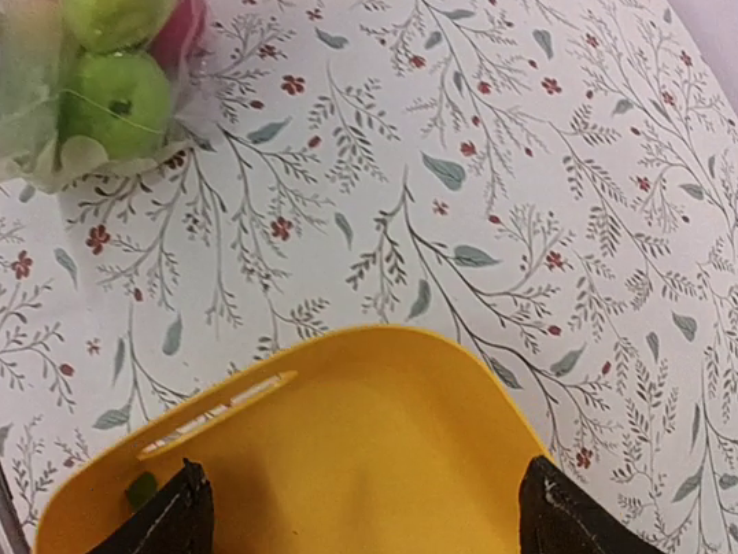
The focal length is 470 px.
Q1. Which gripper-frame move puts the fingers right at the food @ (117, 92) (metres)? Return JSON. Use signs: + is right and down and forward.
A1. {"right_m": -0.131, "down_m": -0.069, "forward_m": 0.174}

Q2. How big is the gap between the gripper tips and the bag @ (80, 17) (metres)? Return JSON.
A2. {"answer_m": 0.234}

